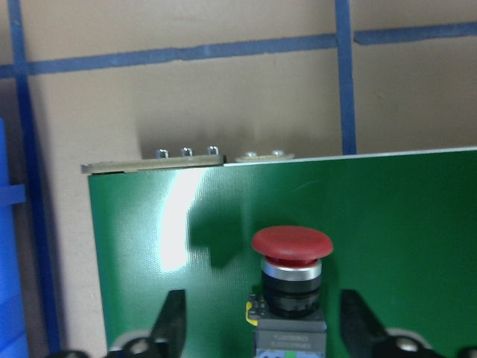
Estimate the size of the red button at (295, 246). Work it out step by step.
True size ≈ 4.2 cm
Edges: (253, 246), (332, 246)
Size in pixels = 332 - 253 = 79 px
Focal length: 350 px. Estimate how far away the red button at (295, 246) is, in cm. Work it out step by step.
Depth = focal length · true size / size in pixels = 350 · 4.2 / 79 = 18.6 cm
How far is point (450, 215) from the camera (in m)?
0.19
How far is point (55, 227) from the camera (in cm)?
27.1
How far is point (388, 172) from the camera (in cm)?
18.6
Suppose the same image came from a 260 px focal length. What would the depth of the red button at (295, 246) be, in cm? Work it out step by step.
Depth = focal length · true size / size in pixels = 260 · 4.2 / 79 = 13.8 cm
